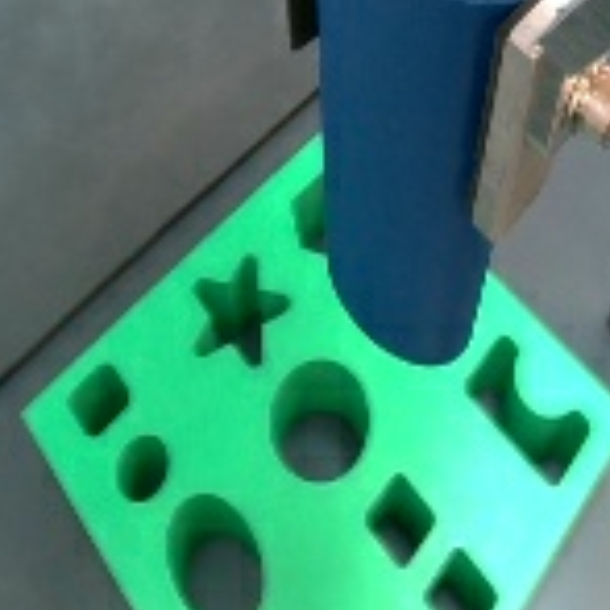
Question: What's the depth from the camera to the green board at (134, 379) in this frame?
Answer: Close to 0.352 meters.

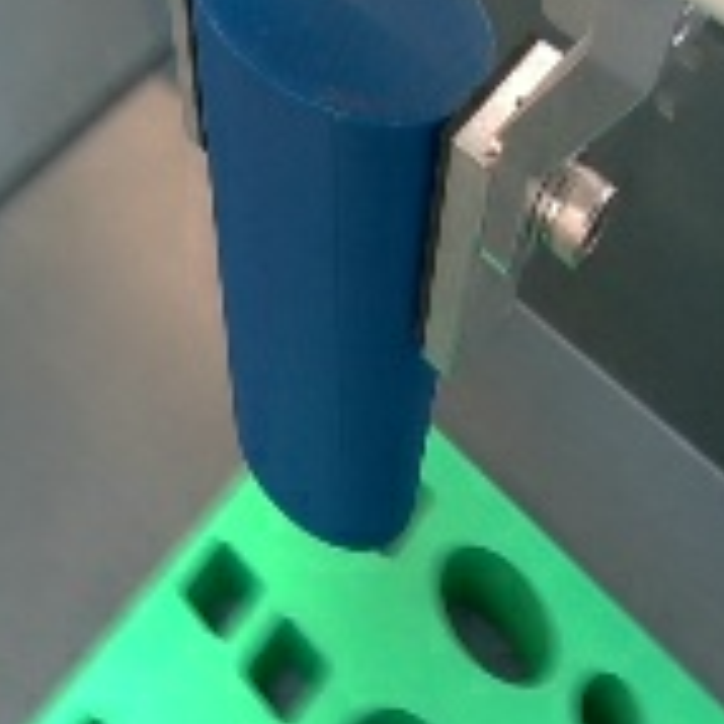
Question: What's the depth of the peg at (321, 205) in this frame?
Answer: Close to 0.119 meters.

